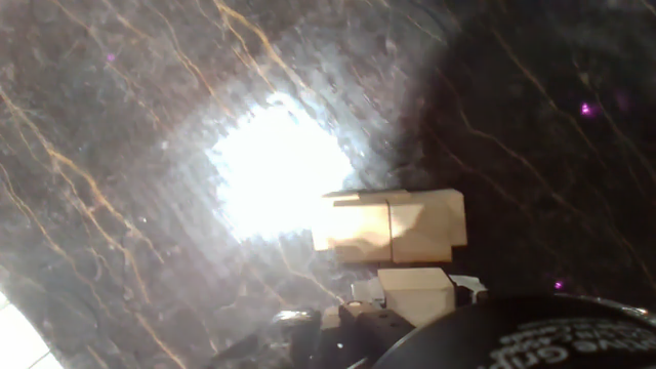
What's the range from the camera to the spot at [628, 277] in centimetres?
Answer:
29.6 cm.
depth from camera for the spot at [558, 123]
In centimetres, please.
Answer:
29.1 cm.
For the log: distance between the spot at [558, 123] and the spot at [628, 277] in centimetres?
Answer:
10.8 cm.
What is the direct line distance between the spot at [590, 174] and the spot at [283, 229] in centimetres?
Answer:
19.8 cm.
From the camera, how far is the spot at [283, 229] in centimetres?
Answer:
30.4 cm.
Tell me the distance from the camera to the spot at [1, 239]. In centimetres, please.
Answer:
31.2 cm.
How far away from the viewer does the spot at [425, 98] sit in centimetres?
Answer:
29.3 cm.
